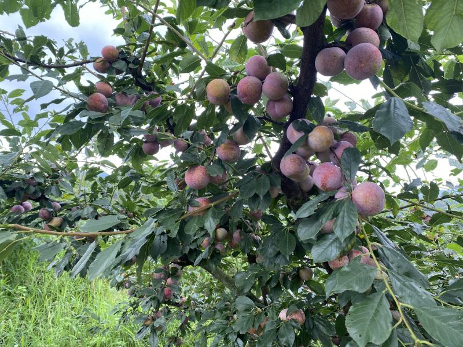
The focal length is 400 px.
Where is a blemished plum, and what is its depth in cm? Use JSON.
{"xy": [363, 61], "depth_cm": 54.7}
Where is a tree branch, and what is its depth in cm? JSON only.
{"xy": [301, 103], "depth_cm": 64.7}
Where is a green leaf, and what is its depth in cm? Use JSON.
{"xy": [401, 265], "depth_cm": 51.7}
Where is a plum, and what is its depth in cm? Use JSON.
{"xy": [330, 61], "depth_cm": 56.9}
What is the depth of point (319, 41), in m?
0.582
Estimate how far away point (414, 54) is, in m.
0.604
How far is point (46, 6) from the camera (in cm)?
74.8
